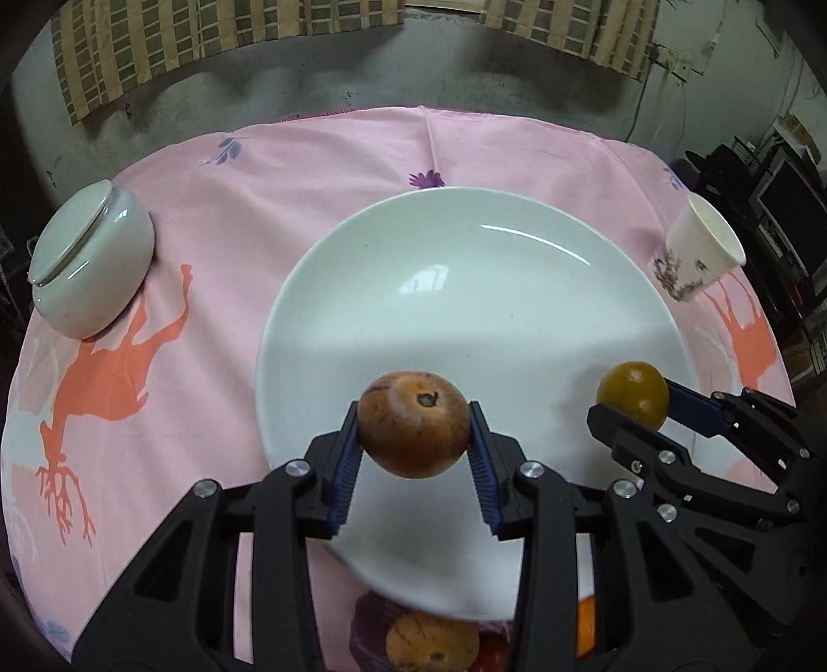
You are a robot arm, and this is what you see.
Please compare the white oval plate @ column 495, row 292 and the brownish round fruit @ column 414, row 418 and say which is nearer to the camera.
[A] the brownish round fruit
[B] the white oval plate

A

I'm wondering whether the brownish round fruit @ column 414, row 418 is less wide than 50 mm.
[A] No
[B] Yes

B

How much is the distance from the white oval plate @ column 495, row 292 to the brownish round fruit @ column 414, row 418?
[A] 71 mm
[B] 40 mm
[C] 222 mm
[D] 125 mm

D

